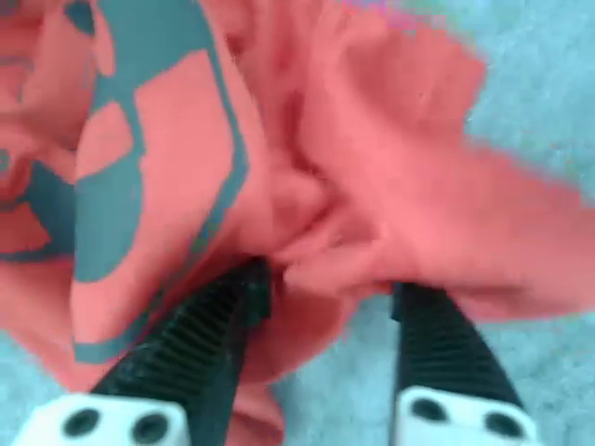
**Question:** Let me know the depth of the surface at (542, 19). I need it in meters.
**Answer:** Depth: 0.129 meters.

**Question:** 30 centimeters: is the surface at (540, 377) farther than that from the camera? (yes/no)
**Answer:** No.

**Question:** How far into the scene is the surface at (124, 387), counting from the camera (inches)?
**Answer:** 3.2 inches, roughly.

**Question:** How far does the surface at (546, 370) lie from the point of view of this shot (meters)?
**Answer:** The depth is 0.173 meters.

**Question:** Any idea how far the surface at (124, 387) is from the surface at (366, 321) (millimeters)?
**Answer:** About 103 millimeters apart.

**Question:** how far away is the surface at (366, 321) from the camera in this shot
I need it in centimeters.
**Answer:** Around 16.3 centimeters.

